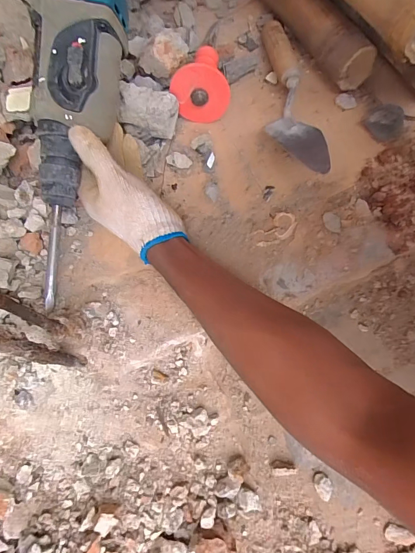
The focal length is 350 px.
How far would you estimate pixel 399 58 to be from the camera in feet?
1.307

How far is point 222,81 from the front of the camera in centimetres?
43.1

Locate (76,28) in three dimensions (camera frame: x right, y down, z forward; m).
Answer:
(-0.126, -0.238, 0.341)

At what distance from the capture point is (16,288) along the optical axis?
1.333 feet

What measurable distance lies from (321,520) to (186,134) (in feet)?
1.620

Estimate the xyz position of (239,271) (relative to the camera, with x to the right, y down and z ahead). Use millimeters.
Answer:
(38, -6, 419)

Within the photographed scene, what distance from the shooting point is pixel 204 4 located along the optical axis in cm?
54.9

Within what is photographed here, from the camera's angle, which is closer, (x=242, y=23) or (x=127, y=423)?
(x=127, y=423)

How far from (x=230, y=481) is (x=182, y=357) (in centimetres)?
14.2

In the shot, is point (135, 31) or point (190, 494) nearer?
point (190, 494)

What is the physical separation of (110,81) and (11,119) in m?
0.147

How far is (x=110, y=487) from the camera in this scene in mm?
379

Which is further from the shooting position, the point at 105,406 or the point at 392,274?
the point at 392,274

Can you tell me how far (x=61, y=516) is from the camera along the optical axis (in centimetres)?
37.2

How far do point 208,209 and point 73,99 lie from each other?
187mm

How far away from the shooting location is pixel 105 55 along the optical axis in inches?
14.11

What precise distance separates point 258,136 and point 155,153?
0.140 meters

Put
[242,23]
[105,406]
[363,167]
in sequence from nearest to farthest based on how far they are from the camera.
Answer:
[105,406], [363,167], [242,23]

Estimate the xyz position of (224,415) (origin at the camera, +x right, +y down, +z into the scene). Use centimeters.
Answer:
(1.9, 16.2, 41.4)

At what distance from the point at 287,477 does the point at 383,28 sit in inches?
20.24

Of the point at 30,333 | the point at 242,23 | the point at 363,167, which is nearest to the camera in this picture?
the point at 30,333

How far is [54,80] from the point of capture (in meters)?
0.353

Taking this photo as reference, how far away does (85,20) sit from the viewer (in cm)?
33.9
